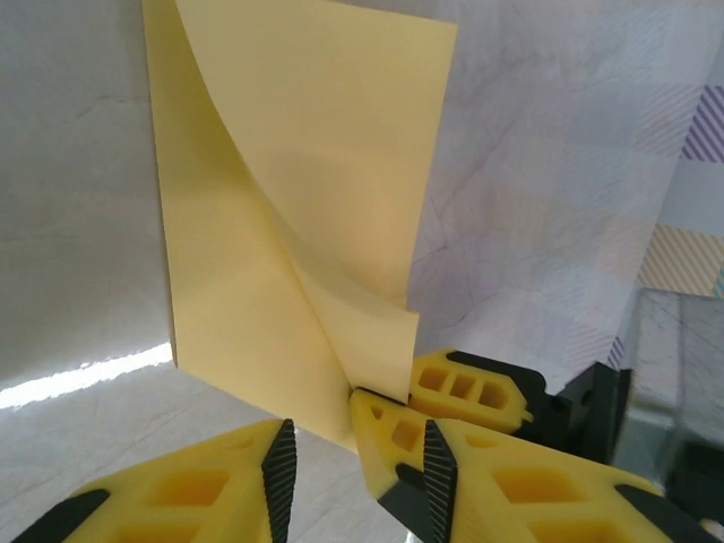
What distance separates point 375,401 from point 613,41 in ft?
0.842

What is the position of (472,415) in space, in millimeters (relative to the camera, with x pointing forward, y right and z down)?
(159, 42, 51)

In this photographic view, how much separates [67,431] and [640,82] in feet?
1.310

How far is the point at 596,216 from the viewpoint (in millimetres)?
353

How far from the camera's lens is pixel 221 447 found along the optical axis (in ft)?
0.247

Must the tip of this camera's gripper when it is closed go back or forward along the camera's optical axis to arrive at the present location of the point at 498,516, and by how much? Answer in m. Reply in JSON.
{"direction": "back", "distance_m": 0.038}

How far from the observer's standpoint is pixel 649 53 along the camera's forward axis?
0.320 meters

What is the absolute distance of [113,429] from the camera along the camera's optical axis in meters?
0.112

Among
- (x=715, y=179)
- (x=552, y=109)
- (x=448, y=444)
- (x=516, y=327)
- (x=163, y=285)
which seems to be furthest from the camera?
(x=715, y=179)

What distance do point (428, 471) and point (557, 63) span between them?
21.4 centimetres

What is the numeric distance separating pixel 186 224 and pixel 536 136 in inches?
7.57

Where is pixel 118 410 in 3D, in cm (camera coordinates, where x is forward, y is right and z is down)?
(11.1, -6.0, 3.5)

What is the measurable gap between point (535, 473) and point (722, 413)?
5.3cm

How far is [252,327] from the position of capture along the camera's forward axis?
134mm

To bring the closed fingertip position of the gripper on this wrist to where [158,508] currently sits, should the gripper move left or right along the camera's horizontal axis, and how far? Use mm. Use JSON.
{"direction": "left", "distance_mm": 26}

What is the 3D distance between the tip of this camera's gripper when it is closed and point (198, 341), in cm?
5.5

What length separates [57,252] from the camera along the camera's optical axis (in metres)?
0.090

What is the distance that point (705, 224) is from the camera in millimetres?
568

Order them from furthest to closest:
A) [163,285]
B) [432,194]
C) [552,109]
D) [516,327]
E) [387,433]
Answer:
1. [516,327]
2. [552,109]
3. [432,194]
4. [387,433]
5. [163,285]

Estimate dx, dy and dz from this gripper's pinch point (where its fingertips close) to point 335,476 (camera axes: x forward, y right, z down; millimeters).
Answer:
(104, -10, 55)

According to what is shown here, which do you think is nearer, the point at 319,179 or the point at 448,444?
the point at 448,444

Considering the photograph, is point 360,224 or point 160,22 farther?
point 360,224

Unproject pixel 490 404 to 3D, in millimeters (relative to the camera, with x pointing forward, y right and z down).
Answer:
(170, 52, 51)

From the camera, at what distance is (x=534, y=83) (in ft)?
0.688

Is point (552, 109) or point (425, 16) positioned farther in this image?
point (552, 109)

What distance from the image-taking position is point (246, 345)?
13.4 cm
